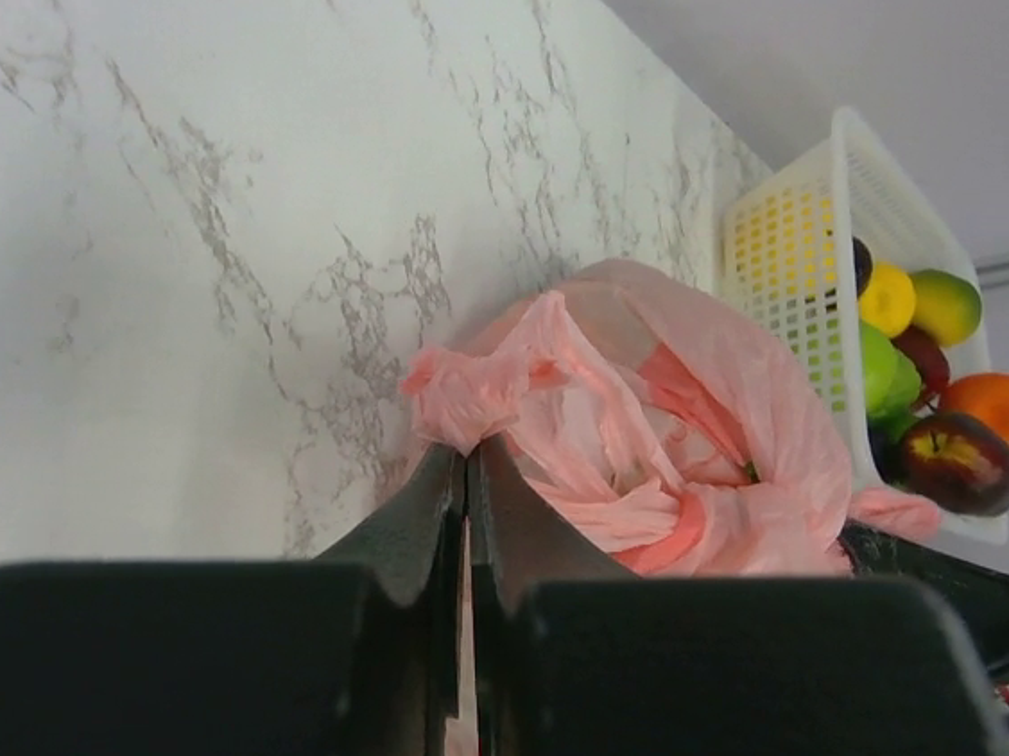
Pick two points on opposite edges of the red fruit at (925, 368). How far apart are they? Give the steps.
Physical size ~ 6.3 cm
Edges: (913, 327), (934, 396)
Size in the image = sqrt((934 - 913)**2 + (396 - 327)**2) = 72 px
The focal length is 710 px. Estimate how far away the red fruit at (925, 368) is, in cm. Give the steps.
Distance = focal length * physical size / size in the image = 710 * 6.3 / 72 = 62.1 cm
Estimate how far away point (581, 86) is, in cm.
44.0
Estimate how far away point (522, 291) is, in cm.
37.1
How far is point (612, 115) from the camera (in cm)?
45.8
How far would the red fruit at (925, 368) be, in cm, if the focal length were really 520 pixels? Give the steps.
Distance = focal length * physical size / size in the image = 520 * 6.3 / 72 = 45.5 cm
